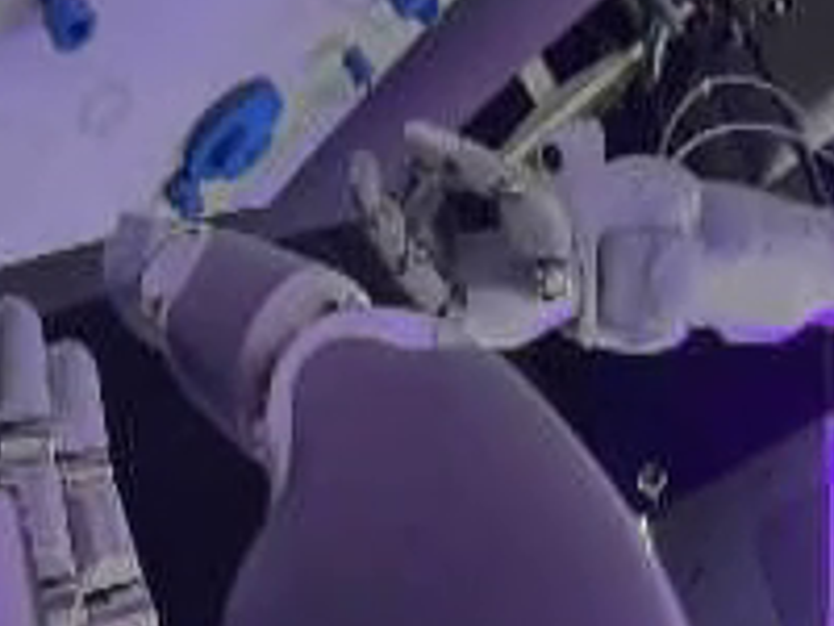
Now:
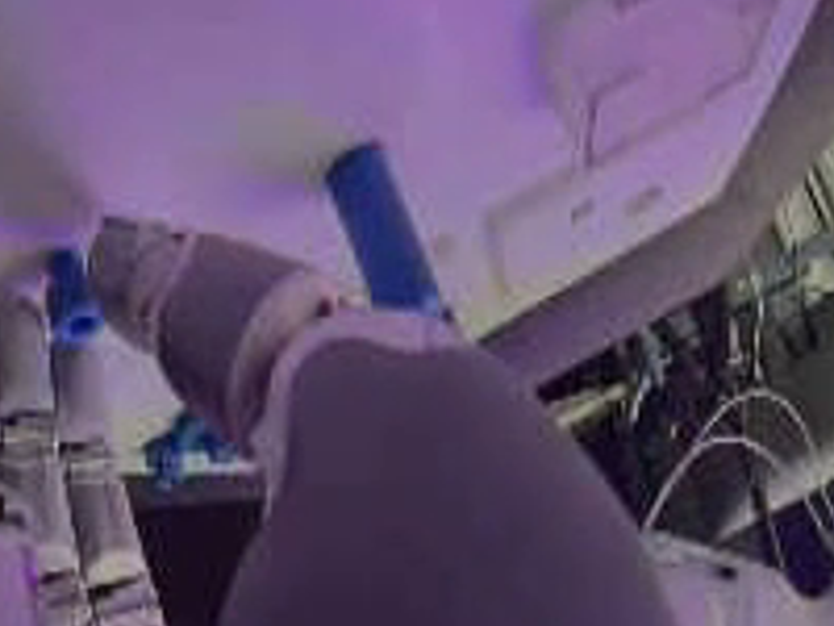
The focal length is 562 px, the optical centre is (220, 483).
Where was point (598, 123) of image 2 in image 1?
out of view
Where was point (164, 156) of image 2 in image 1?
out of view
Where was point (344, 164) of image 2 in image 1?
out of view
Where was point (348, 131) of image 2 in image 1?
out of view
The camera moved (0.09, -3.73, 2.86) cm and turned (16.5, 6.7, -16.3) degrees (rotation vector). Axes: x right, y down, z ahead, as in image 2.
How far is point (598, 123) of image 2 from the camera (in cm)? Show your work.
Same point in image 1: out of view, so can't triangulate
Estimated depth ≈ 12.3 cm
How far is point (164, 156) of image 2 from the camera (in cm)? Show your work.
Same point in image 1: out of view, so can't triangulate
Estimated depth ≈ 12.0 cm
